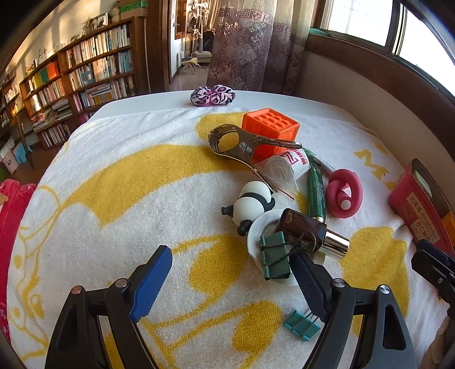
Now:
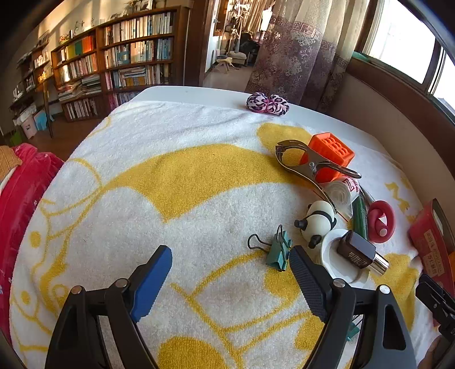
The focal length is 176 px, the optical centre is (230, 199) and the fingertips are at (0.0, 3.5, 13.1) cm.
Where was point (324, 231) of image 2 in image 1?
[254, 215]
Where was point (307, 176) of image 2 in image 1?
[238, 158]
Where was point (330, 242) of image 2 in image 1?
[263, 226]
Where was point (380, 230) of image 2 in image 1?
[341, 203]
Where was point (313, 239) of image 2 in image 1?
[241, 226]
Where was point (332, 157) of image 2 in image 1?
[266, 132]
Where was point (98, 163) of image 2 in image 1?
[58, 187]
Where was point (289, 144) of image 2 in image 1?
[223, 130]
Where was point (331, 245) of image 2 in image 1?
[264, 230]
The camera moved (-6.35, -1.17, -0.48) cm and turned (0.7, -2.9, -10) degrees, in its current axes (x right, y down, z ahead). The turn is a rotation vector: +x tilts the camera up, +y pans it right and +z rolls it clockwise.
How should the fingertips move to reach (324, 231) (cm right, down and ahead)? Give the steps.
In image 1: (254, 215)
Lens distortion: too large to triangulate
Estimated depth: about 14.4 cm
Right of the camera: about 8.7 cm
Down from the camera: about 2.9 cm
From the fingertips = (right, down, depth) - fingertips = (8.7, 2.9, 14.4) - (0.0, 3.5, 13.1) = (8.7, -0.6, 1.3) cm
Between the fingers? no
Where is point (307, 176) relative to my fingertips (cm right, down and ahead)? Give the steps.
In image 1: (238, 158)
Lens distortion: too large to triangulate
Estimated depth: about 19.0 cm
Right of the camera: about 9.0 cm
Down from the camera: about -2.8 cm
From the fingertips = (right, down, depth) - fingertips = (9.0, -2.8, 19.0) - (0.0, 3.5, 13.1) = (9.0, -6.3, 5.9) cm
Between the fingers? no
